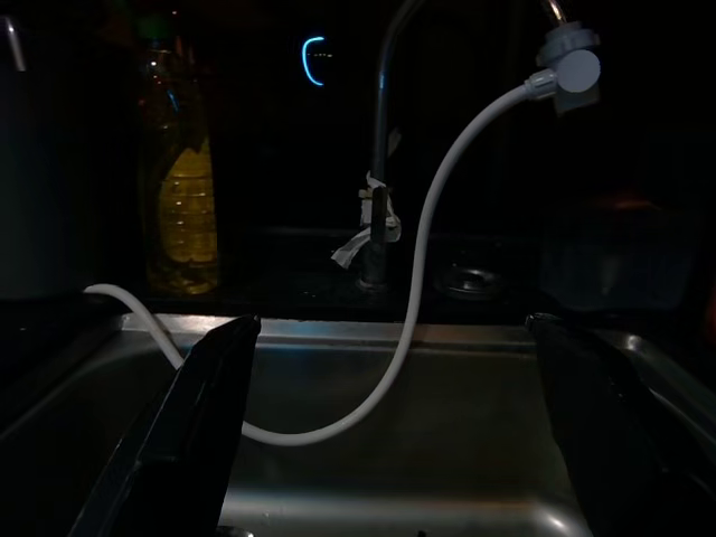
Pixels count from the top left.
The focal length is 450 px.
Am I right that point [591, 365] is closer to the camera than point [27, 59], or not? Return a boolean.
True
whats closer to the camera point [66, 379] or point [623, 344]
Point [66, 379]
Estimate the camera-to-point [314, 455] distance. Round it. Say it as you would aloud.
Forty-five centimetres
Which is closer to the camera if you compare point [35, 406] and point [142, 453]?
Point [142, 453]
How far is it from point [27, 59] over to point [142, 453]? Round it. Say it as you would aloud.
Thirty-five centimetres
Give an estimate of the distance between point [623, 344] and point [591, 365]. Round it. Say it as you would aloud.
Forty-two centimetres
